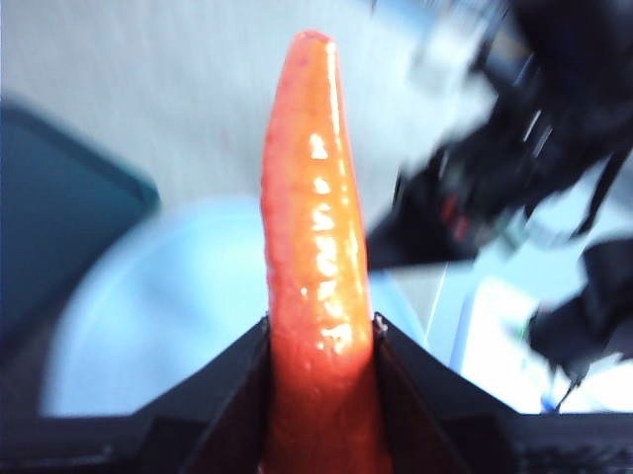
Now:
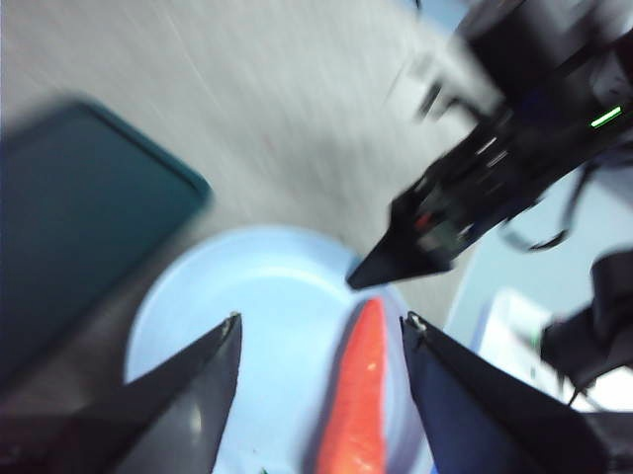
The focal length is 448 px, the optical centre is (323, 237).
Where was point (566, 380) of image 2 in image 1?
[558, 372]
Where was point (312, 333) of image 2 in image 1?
hidden
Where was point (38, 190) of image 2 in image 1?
out of view
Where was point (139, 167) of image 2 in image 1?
[81, 174]
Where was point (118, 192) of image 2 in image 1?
[57, 203]
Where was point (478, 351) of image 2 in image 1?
[465, 346]
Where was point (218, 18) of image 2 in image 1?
[163, 8]
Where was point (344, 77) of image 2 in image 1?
hidden
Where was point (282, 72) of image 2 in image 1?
[237, 63]
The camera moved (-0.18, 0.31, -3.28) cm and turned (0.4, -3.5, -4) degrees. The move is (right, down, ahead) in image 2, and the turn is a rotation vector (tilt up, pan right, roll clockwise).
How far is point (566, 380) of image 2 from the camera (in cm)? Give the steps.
Match in image 1: (558, 372)
Lens distortion: small
With the camera's turn undone = (558, 372) rotated by (-0.4, 3.5, 4) degrees = (584, 398)
Parallax in x = 584 - 566 = 18 px
Pixels from centre = 584 - 323 = 261 px
Depth = (focal length * move right - pixels from centre * move ahead) / parallax = (448 * (-0.18) - 261 * (-3.28)) / 18 = (-80.64 - (-856.08)) / 18 = 775.44 / 18 = 43.1 cm
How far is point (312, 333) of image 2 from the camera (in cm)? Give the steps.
Match in image 1: hidden, so can't triangulate
Depth by eye: about 36.1 cm
